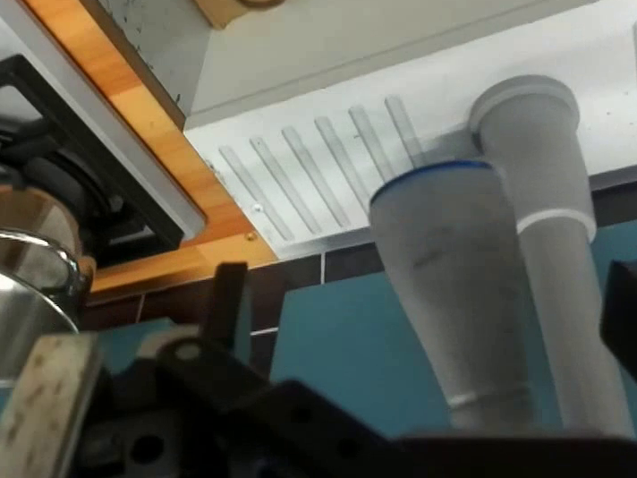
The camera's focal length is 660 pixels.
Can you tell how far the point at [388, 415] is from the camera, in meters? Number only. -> 0.286
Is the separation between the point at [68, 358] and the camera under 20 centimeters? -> Yes.
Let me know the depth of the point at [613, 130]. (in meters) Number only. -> 0.316
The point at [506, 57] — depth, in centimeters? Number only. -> 29.1
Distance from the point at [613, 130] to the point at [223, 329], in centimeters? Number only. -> 25.9
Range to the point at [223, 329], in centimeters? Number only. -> 12.4
